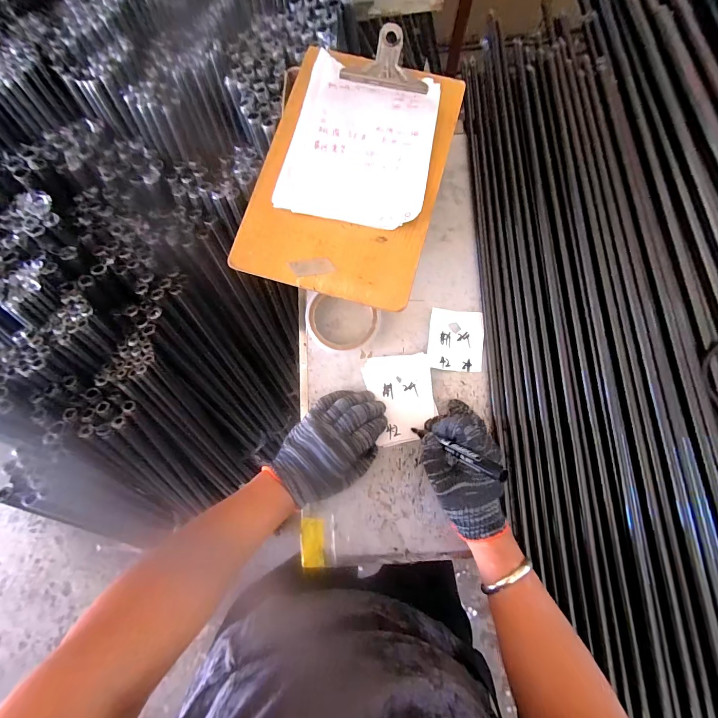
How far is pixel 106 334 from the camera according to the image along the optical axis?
1.641ft

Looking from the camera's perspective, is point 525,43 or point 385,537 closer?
point 385,537

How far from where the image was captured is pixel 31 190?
527 millimetres

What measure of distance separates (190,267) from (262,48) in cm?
35.8

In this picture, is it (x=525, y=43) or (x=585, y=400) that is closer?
(x=585, y=400)

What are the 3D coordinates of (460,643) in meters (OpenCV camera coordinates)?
(0.114, 0.318, 0.369)

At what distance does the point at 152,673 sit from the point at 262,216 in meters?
0.380

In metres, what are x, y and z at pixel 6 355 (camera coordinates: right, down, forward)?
(-0.520, -0.005, 0.486)

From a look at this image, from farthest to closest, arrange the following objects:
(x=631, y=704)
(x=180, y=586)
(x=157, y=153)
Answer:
(x=157, y=153) > (x=631, y=704) > (x=180, y=586)

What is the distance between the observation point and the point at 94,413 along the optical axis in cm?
48.5

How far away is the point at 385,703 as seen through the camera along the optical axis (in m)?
0.229

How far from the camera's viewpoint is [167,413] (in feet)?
1.853

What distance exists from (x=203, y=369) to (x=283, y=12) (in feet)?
1.953

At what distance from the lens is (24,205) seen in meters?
0.527

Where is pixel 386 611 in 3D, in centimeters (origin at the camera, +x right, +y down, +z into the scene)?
(2.9, 27.1, 35.2)

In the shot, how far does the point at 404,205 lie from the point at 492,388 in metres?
0.248

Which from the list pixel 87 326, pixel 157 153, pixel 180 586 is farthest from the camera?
pixel 157 153

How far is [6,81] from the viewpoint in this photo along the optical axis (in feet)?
1.642

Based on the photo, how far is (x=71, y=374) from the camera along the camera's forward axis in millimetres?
488

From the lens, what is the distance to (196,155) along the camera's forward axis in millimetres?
578

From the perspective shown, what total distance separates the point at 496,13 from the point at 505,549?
746 mm

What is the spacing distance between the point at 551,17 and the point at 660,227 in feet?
1.201
